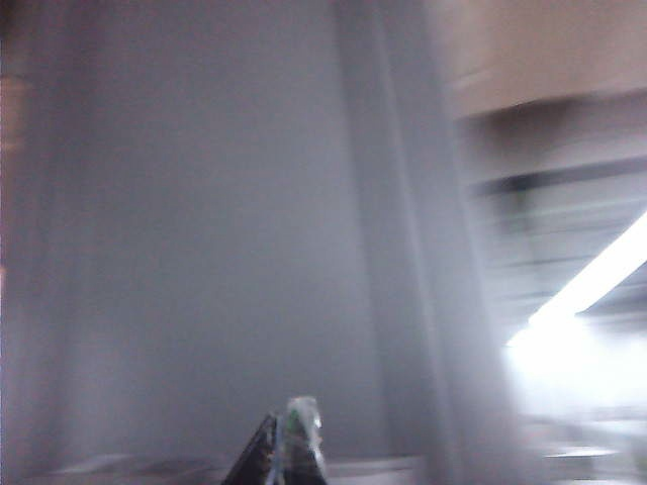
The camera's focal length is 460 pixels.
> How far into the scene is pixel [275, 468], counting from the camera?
8.1 centimetres
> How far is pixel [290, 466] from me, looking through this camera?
7.9 centimetres
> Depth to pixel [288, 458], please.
8.1 centimetres
